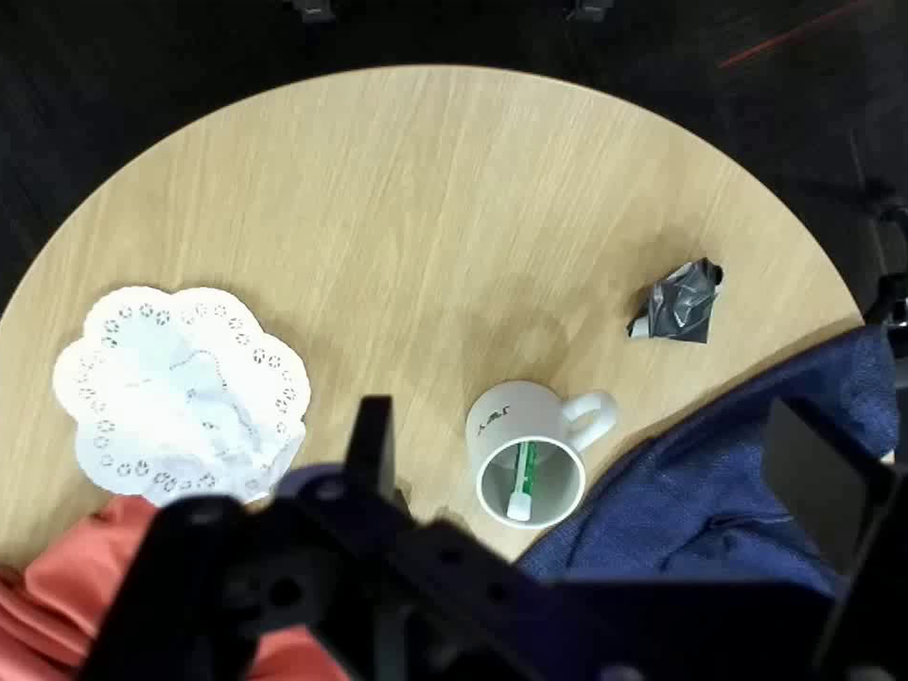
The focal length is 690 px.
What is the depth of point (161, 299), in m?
0.605
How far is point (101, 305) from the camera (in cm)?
60.2
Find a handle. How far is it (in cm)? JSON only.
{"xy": [586, 403], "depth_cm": 58.0}
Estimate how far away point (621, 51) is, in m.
1.276
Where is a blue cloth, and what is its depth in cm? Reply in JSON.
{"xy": [679, 518], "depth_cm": 67.0}
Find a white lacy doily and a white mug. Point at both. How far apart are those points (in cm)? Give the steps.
White lacy doily: at (183, 391), depth ≈ 62.0 cm
White mug: at (519, 412), depth ≈ 57.8 cm
Offset in the image plane ≈ 29.7 cm
Depth offset = 62.0 - 57.8 = 4.2 cm
Total distance = sqrt(offset in the image plane^2 + depth offset^2) = sqrt(29.7^2 + 4.2^2) = 30.0 cm
